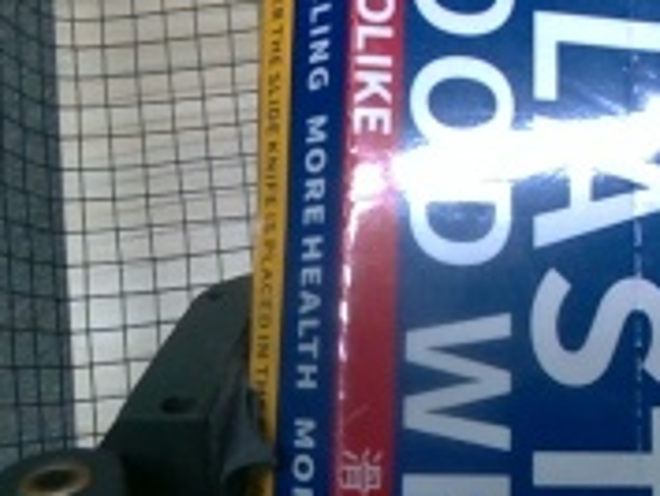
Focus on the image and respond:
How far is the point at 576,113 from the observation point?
3.28 inches

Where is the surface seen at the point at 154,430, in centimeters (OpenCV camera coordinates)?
(-1.5, 1.6, 7.1)

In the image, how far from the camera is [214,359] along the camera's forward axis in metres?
0.082

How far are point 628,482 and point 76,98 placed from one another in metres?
0.339

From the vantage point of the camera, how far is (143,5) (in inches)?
15.04

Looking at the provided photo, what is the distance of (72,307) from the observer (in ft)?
1.166

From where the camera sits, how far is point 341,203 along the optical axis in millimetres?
79

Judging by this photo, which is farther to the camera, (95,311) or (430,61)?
(95,311)

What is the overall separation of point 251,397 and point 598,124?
0.149 ft

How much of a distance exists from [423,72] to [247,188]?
286 millimetres

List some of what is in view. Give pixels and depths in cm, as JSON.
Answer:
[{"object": "plastic wrap box", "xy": [538, 281], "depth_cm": 8.0}]

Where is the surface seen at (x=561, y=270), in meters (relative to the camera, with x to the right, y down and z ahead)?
(0.023, 0.002, 0.080)

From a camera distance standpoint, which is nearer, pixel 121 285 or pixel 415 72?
pixel 415 72

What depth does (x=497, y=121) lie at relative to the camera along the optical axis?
82 millimetres

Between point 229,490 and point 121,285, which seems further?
point 121,285

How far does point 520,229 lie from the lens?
81 millimetres

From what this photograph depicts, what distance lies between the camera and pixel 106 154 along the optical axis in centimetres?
36.9
